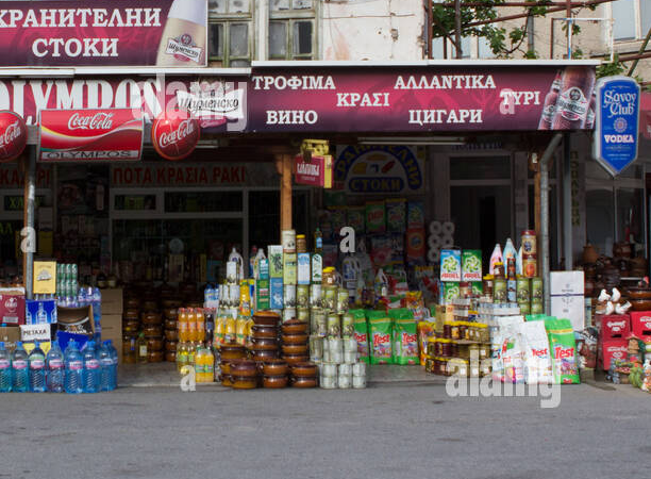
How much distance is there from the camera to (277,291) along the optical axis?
51.5 ft

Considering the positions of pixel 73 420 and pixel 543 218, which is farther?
pixel 543 218

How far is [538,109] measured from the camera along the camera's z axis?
16.4 metres

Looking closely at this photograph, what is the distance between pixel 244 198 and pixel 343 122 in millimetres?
3761

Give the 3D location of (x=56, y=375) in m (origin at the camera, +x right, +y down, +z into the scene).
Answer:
(-3.27, 1.66, 15.11)

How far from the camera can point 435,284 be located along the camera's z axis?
19.7 meters

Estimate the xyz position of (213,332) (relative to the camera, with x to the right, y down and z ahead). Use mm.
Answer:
(-1447, 1198, 16139)

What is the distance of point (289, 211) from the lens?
51.9 feet

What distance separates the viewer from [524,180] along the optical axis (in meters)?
20.6

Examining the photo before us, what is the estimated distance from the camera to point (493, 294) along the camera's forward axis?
1614cm

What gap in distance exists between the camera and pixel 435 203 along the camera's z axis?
66.7 ft

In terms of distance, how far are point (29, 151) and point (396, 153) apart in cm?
643

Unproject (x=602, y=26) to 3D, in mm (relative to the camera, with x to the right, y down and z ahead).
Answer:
(6229, -4834, 28767)

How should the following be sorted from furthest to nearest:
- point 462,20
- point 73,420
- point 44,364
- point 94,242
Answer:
point 462,20, point 94,242, point 44,364, point 73,420

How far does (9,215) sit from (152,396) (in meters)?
5.39

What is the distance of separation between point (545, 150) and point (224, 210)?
16.9 ft

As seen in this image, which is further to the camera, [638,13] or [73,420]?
[638,13]

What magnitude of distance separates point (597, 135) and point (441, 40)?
898cm

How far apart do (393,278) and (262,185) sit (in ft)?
7.97

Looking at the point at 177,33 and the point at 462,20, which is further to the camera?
the point at 462,20

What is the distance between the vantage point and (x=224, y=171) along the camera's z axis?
62.8 ft

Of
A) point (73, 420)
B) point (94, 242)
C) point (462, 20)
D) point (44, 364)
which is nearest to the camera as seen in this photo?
point (73, 420)

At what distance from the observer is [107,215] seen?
62.8 feet
